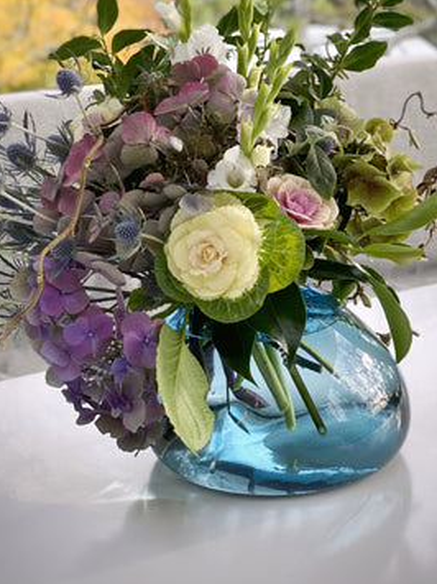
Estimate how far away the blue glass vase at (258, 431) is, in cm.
65.1
